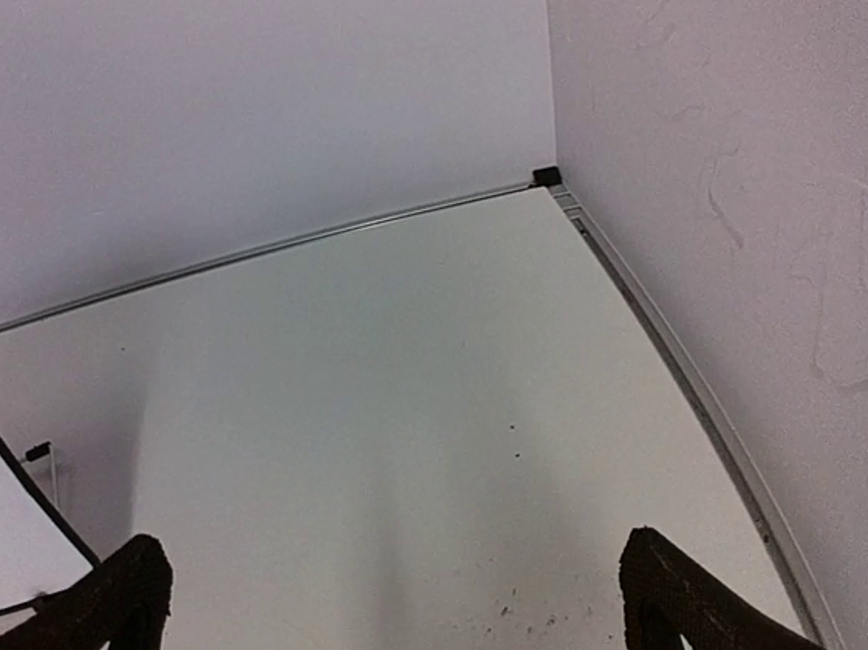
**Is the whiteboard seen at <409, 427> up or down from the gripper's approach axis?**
Down

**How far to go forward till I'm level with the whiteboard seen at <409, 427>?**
About 22 cm

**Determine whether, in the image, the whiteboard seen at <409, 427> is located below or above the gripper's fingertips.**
Above

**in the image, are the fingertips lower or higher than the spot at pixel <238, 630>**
Higher

